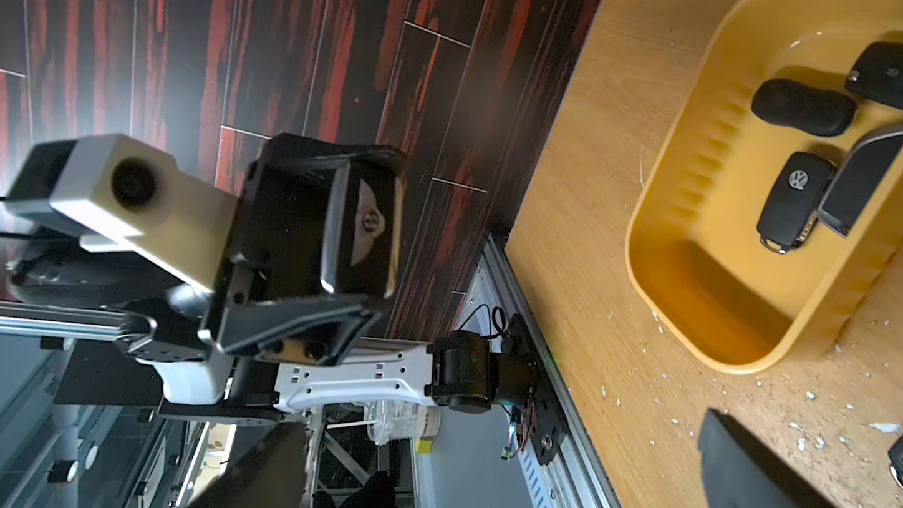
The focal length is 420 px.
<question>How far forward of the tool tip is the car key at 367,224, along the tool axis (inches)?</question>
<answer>About 4.3 in</answer>
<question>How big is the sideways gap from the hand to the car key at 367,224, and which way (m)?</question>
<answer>Left 0.061 m</answer>
